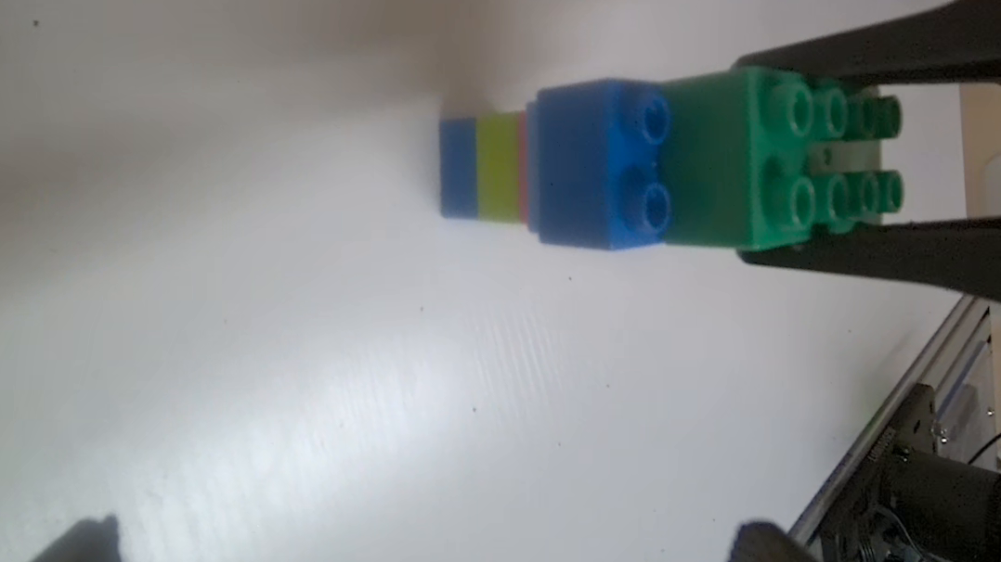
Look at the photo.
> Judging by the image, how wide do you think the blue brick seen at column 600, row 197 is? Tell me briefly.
roughly 29mm
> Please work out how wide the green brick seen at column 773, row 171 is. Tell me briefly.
35mm, roughly.
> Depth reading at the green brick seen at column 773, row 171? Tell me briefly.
Roughly 131mm from the viewpoint.
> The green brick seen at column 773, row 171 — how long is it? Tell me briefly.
About 53mm, I think.
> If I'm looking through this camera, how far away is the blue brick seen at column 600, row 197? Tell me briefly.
Its depth is about 144mm.
